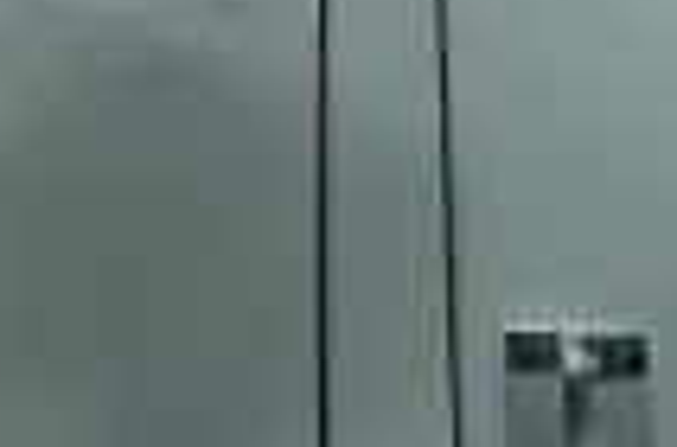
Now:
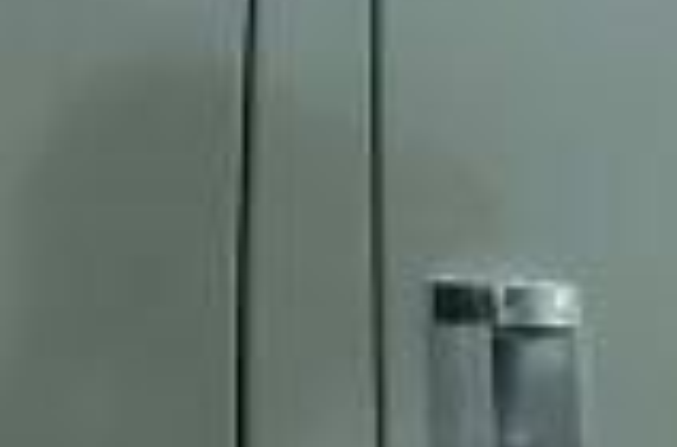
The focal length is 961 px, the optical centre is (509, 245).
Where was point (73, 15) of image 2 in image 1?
[142, 68]
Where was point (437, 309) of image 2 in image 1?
[510, 359]
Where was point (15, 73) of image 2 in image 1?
[86, 127]
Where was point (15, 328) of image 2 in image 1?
[94, 388]
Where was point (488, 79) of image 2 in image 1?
[552, 127]
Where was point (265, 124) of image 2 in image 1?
[336, 176]
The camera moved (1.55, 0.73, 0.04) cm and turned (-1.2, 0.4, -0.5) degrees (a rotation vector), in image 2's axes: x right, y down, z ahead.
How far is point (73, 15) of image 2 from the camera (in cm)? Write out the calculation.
Same point in image 1: (142, 68)
Lens distortion: too large to triangulate
Depth by eye ≈ 20.2 cm
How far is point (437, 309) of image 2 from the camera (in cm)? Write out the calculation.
Same point in image 1: (510, 359)
Lens distortion: small
Without the rotation = (510, 359) rotated by (1.2, -0.4, 0.5) degrees = (502, 339)
Disparity in x = 502 − 437 = 65 px
Pixels from centre = 502 − 509 = -7 px
Depth = (focal length × move right − pixels from centre × move ahead) / disparity = (961 × 1.55 − (-7) × 0.04) / 65 = (1489.55 − (-0.28)) / 65 = 1489.83 / 65 = 22.9 cm
